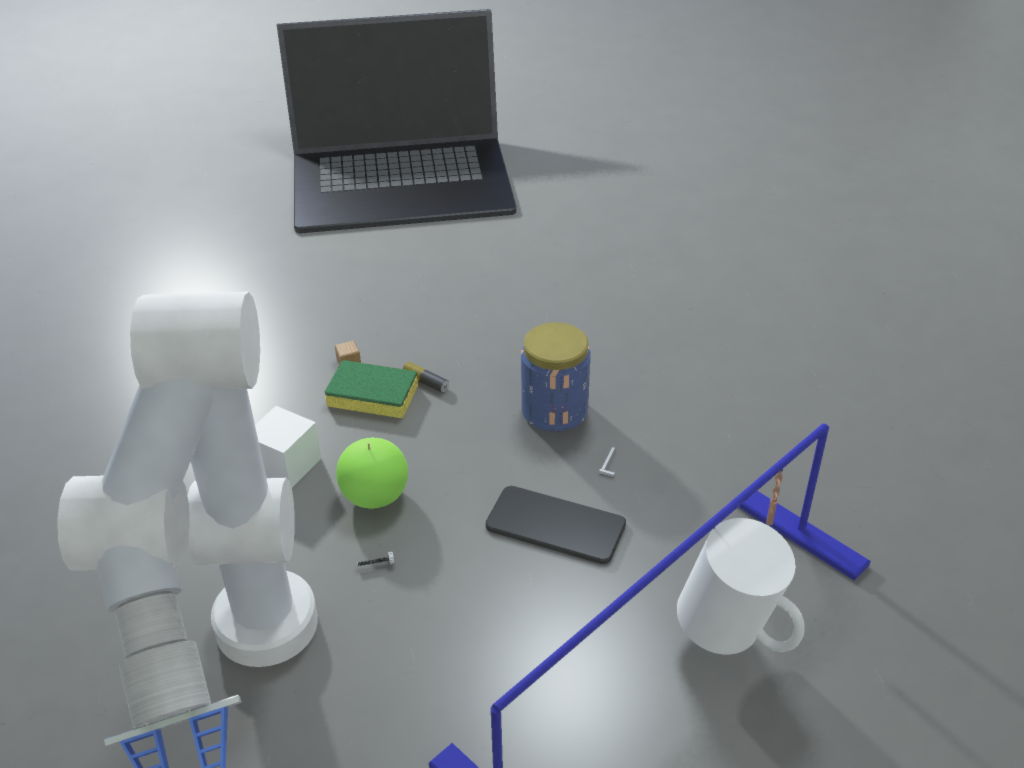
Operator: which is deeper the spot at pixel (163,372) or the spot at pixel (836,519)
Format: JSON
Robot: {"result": "spot at pixel (836,519)"}
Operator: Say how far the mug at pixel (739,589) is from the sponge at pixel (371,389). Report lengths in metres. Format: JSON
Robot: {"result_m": 0.59}
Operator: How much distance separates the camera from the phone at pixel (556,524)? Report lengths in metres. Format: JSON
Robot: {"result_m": 1.30}
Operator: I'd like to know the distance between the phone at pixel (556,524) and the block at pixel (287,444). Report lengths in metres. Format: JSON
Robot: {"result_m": 0.33}
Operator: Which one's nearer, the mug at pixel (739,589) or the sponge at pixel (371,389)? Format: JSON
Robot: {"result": "mug"}
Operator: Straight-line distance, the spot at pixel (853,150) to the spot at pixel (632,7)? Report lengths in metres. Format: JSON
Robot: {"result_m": 0.70}
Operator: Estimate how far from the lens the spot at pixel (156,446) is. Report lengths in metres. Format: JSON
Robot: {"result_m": 0.94}
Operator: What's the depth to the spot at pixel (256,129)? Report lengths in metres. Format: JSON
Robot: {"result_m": 2.03}
